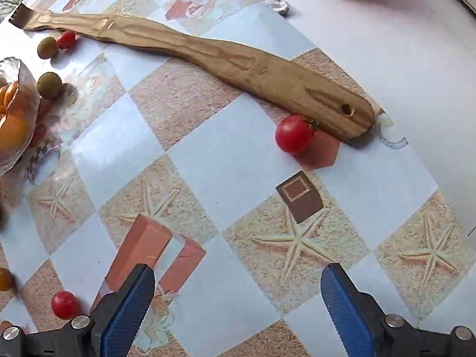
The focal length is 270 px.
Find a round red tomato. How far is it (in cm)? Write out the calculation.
Position in the image: (294, 132)
Opposite edges: (280, 121), (306, 147)
Size in pixels = √((306 - 280)² + (147 - 121)²) = 37 px
Real size ≈ 2.0 cm
Distance from the camera = focal length × real size / size in pixels = 270 × 2.0 / 37 = 14.6 cm
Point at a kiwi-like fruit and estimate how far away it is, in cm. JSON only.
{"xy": [50, 83], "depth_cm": 17.5}
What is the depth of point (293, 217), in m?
0.15
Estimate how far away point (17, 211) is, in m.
0.18
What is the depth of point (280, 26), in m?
0.17
